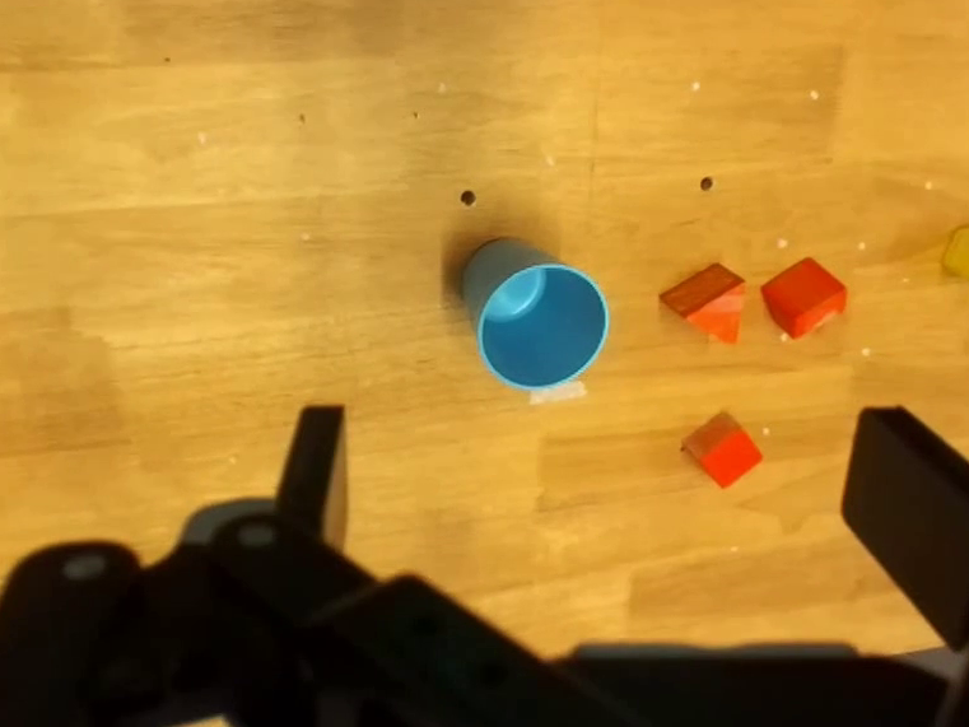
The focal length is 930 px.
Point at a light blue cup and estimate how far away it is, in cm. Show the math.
Position in the image: (540, 316)
Edges: (517, 240), (559, 383)
Size in the image = √((559 - 517)² + (383 - 240)²) = 149 px
Real size ≈ 9.1 cm
Depth = focal length · real size / size in the image = 930 · 9.1 / 149 = 56.8 cm
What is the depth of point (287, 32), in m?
0.524
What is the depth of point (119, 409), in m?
0.591
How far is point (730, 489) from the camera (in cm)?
70.9
